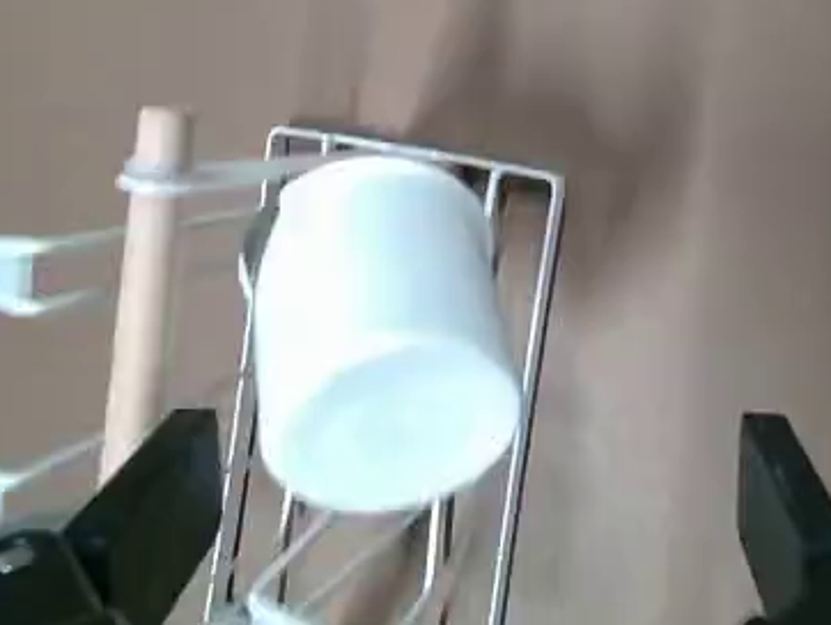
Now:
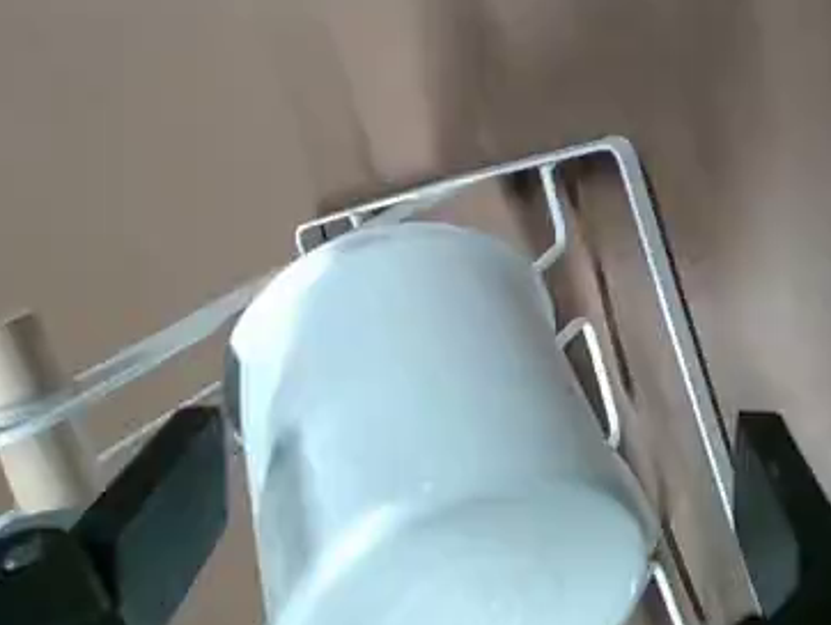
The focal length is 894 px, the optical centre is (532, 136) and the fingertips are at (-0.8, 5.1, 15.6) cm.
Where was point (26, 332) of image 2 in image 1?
[190, 126]
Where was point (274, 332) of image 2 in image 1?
[325, 198]
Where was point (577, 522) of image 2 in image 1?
[485, 384]
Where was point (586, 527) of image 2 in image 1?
[489, 390]
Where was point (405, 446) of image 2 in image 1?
[396, 302]
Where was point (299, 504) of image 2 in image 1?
[319, 315]
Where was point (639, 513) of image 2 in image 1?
[522, 398]
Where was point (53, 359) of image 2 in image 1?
[191, 151]
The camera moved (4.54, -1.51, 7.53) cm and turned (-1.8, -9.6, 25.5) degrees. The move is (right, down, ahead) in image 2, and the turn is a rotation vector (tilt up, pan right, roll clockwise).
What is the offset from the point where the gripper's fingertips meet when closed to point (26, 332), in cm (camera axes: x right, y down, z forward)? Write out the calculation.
Same point in image 1: (190, 126)
Lens distortion: small
Without the rotation = (190, 126) rotated by (1.8, 9.6, -25.5) degrees = (370, 209)
Parallax in x = 370 − 26 = 344 px
Pixels from centre = 370 − 532 = -162 px
Depth = (focal length × move right − pixels from centre × move ahead) / parallax = (894 × 4.54 − (-162) × 7.53) / 344 = (4058.76 − (-1219.86)) / 344 = 5278.62 / 344 = 15.3 cm
Right of the camera = (x − centre x) × depth / focal length = (26 − 532) × 15.3 / 894 = -8.7 cm
Down from the camera = (y − centre y) × depth / focal length = (332 − 136) × 15.3 / 894 = 3.4 cm
Offset = (right, down, depth) − fingertips = (-8.7, 3.4, 15.3) − (-0.8, 5.1, 15.6) = (-7.9, -1.7, -0.3) cm
Between the fingers? no
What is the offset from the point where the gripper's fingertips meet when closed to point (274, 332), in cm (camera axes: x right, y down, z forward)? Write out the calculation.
Same point in image 1: (325, 198)
Lens distortion: small
Without the rotation = (325, 198) rotated by (1.8, 9.6, -25.5) degrees = (513, 218)
Parallax in x = 513 − 274 = 239 px
Pixels from centre = 513 − 532 = -19 px
Depth = (focal length × move right − pixels from centre × move ahead) / parallax = (894 × 4.54 − (-19) × 7.53) / 239 = (4058.76 − (-143.07)) / 239 = 4201.83 / 239 = 17.6 cm
Right of the camera = (x − centre x) × depth / focal length = (274 − 532) × 17.6 / 894 = -5.1 cm
Down from the camera = (y − centre y) × depth / focal length = (332 − 136) × 17.6 / 894 = 3.9 cm
Offset = (right, down, depth) − fingertips = (-5.1, 3.9, 17.6) − (-0.8, 5.1, 15.6) = (-4.3, -1.2, 2.0) cm
Between the fingers? no
